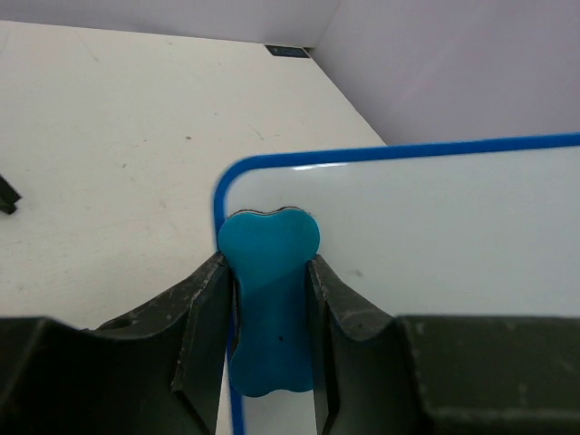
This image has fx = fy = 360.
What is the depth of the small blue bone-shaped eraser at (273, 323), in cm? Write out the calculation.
Real size ≈ 6.9 cm
Edges: (267, 214), (278, 389)
Size in pixels = sqrt((278 - 267)^2 + (389 - 214)^2) = 175 px
Depth = focal length * real size / size in pixels = 360 * 6.9 / 175 = 14.2 cm
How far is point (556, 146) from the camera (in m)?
0.147
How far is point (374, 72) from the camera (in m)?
0.721
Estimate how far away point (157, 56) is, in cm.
52.4
